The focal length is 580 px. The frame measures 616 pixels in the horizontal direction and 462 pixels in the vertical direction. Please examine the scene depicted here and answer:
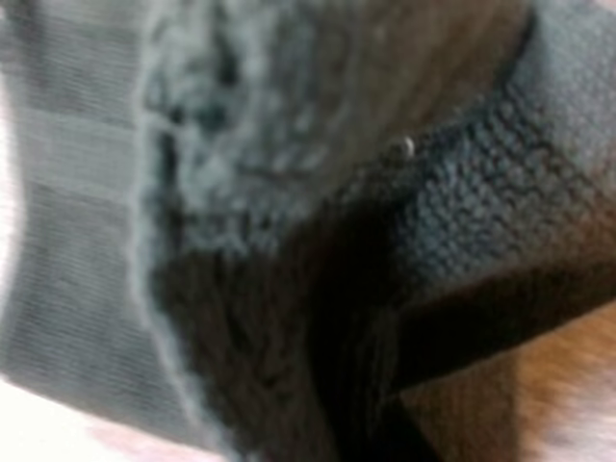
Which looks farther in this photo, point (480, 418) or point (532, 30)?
point (480, 418)

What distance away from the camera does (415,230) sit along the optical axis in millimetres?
131

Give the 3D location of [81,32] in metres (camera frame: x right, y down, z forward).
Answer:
(-0.064, -0.057, 0.163)

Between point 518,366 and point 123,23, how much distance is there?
135 millimetres

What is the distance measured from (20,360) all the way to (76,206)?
0.170ft

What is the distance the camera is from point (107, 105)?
0.167 meters

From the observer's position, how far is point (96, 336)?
0.176 metres

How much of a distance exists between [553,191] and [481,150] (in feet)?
0.055

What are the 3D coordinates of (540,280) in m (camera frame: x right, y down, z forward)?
(0.050, 0.009, 0.131)

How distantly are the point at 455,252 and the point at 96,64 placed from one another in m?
0.111

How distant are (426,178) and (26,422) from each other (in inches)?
9.27

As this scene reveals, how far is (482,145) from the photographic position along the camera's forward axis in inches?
4.90

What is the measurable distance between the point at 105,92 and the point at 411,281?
0.333 ft

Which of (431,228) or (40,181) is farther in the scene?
(40,181)

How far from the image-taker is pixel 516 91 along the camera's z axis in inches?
4.83

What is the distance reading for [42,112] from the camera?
174 mm

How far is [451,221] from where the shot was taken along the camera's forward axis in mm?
127

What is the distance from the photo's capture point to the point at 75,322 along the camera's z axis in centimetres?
17.6

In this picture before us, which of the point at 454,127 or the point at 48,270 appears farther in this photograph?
the point at 48,270

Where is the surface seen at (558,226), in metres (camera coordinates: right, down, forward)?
(0.051, -0.003, 0.124)

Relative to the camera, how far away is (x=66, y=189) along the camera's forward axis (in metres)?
0.176
